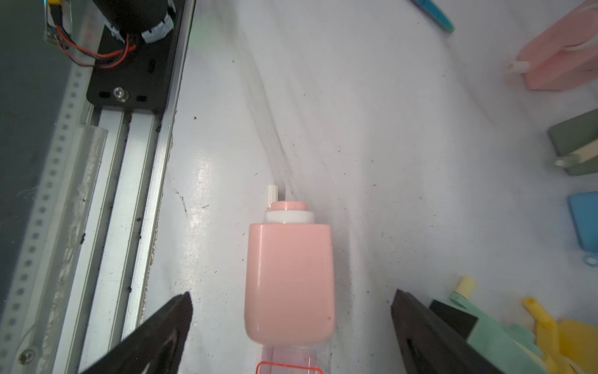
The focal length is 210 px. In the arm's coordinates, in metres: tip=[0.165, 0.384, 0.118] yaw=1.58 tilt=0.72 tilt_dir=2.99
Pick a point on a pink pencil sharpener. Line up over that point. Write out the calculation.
Pink pencil sharpener: pixel (289, 275)
Going straight down, the gripper lands at: (285, 293)
Error right in the image ≈ 0.002 m
Error up in the image ≈ 0.009 m
Image right, in the arm's axes = (cos(yaw), sin(yaw)) = (cos(1.58), sin(1.58)) = (-0.009, 1.000)
Image up, in the arm's axes = (-sin(yaw), cos(yaw)) = (-1.000, -0.009)
Move = error right × image right + error up × image up = 0.002 × (-0.009, 1.000) + 0.009 × (-1.000, -0.009) = (-0.009, 0.002) m
Goal = tip + move = (0.165, 0.384) + (-0.009, 0.002) = (0.156, 0.386) m
Length of the move = √((-0.009)² + 0.002²) = 0.009 m
Lined up before moving (within 0.02 m)? 0.009 < 0.02, so yes
